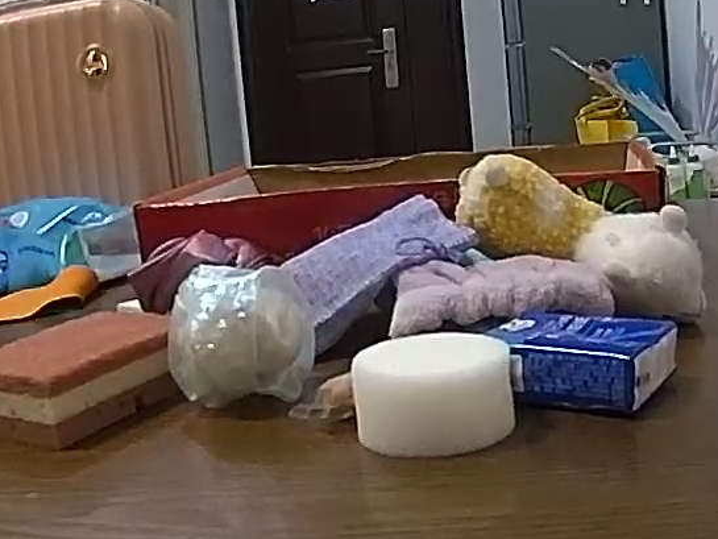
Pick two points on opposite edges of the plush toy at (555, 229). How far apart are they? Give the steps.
Real span: about 12.9 cm
Endpoints: (458, 199), (702, 276)
Span in the image = sqrt((702 - 458)^2 + (276 - 199)^2) = 256 px
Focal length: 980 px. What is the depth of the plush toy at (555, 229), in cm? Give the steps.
Distance from the camera = focal length * real span / span in the image = 980 * 12.9 / 256 = 49.4 cm
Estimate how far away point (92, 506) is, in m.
0.33
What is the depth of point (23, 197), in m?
0.83
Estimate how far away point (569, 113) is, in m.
3.28
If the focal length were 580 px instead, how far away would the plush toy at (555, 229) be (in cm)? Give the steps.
Distance from the camera = focal length * real span / span in the image = 580 * 12.9 / 256 = 29.2 cm
